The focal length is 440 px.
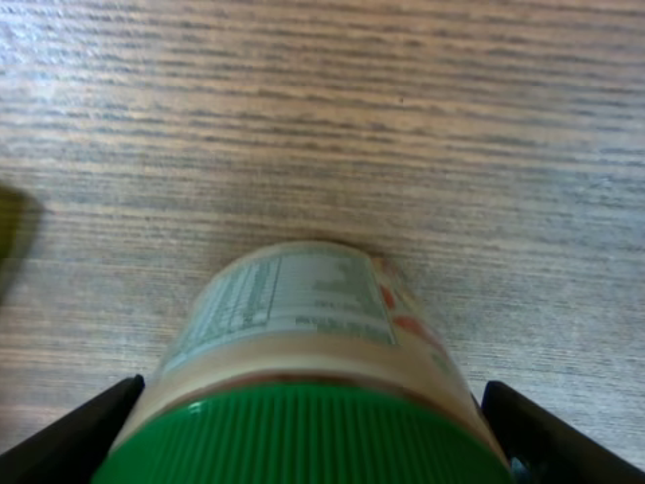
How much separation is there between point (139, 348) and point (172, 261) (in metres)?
0.03

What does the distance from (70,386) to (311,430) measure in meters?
0.11

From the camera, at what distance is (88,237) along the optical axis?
4.44 inches

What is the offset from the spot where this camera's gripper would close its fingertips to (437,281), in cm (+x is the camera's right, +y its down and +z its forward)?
(3.3, -2.4, 2.4)

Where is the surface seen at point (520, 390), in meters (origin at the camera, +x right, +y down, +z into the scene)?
(0.059, 0.044, 0.130)

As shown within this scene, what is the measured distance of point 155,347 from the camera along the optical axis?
0.12 m

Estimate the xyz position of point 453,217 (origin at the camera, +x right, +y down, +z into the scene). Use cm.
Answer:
(3.4, -0.6, 11.3)

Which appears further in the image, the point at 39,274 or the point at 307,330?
the point at 39,274

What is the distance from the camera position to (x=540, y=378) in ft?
0.42

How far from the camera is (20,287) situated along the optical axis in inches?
4.60

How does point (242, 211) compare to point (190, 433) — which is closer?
point (190, 433)

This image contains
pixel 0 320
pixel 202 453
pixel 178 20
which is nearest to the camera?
pixel 202 453

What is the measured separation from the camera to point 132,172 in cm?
10.8

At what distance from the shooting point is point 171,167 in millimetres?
107

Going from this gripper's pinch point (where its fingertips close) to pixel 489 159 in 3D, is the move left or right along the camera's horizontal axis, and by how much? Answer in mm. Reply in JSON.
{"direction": "right", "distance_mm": 44}

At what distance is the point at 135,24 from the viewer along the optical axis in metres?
0.10

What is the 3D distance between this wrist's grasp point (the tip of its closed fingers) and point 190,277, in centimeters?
4.7

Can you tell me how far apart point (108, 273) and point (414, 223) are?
8.3 centimetres

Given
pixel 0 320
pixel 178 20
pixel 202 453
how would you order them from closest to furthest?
pixel 202 453 < pixel 178 20 < pixel 0 320

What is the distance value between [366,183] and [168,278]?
0.192ft

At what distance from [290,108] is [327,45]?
0.64 inches

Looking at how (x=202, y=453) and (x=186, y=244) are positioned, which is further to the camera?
(x=186, y=244)

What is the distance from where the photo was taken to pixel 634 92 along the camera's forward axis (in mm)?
104

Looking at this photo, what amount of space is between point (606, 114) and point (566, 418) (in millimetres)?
89

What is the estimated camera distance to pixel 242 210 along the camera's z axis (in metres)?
0.11

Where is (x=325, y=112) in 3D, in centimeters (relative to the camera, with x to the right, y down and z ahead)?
(0.1, -3.1, 10.4)

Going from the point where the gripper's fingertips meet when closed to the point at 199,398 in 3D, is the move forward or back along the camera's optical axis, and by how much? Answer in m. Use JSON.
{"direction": "back", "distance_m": 0.036}
